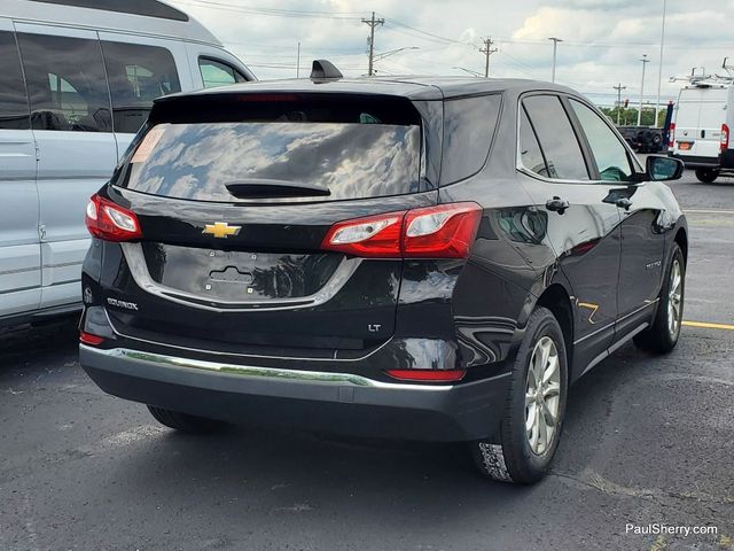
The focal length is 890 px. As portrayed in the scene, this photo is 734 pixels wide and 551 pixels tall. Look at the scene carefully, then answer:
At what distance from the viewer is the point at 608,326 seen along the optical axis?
470 centimetres

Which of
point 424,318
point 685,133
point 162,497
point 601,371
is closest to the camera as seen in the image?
point 424,318

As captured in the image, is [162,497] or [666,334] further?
[666,334]

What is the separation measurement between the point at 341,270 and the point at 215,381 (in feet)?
2.12

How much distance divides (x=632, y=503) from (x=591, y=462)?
46 centimetres

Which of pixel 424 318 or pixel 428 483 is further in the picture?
pixel 428 483

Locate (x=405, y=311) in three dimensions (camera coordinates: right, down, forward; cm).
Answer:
(14, 13, 318)

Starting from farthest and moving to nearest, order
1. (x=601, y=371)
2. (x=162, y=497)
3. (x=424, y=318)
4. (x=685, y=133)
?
(x=685, y=133) → (x=601, y=371) → (x=162, y=497) → (x=424, y=318)

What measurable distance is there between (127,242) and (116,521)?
1110mm

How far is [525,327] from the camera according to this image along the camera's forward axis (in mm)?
3592

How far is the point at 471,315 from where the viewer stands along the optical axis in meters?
3.27

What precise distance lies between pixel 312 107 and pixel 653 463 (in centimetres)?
225

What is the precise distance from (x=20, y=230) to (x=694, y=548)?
13.2 ft

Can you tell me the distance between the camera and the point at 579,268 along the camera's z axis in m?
4.17

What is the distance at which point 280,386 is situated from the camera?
326cm

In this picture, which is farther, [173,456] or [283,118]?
[173,456]

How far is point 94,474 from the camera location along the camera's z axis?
4.00 meters

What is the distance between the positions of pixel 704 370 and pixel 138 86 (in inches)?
168

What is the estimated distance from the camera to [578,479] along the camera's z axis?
3.93 meters

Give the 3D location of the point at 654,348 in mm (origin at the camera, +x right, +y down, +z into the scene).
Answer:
(1948, 494, 6031)

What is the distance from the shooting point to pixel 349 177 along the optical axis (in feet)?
11.0

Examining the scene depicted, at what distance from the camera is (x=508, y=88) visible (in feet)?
13.2

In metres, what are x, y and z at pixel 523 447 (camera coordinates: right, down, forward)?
(0.64, 0.70, 3.64)
